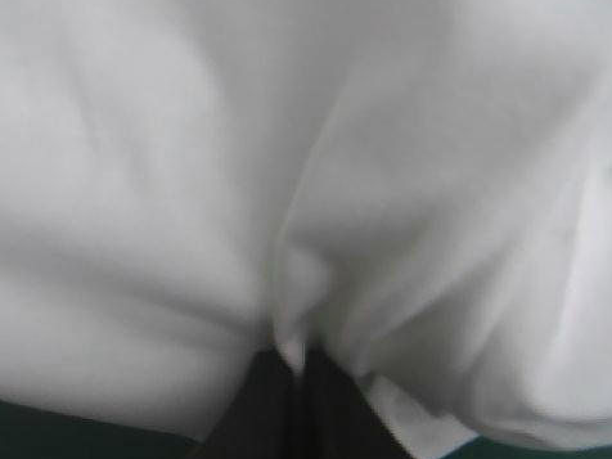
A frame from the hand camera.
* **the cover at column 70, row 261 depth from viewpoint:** 4.1 inches
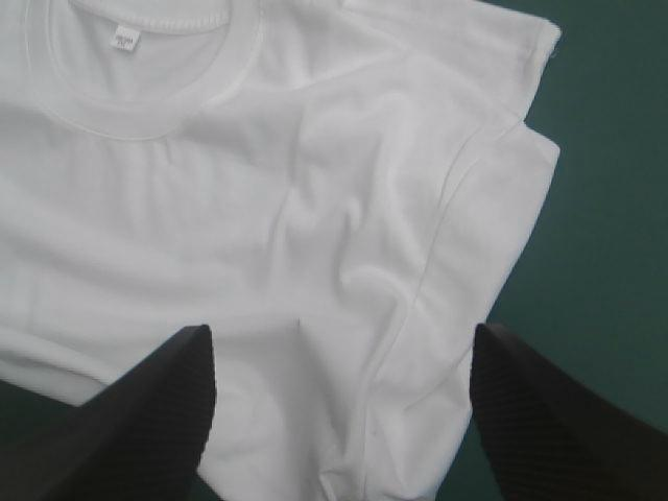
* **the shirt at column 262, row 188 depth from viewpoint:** 12.2 inches
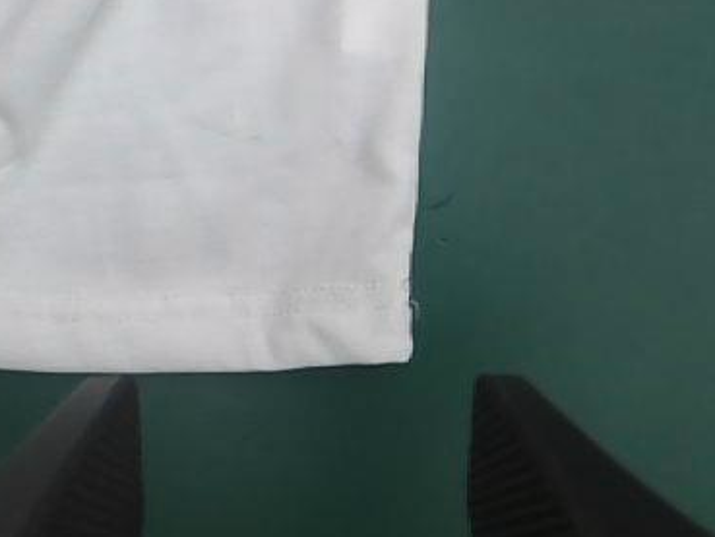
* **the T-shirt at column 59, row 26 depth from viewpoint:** 10.2 inches
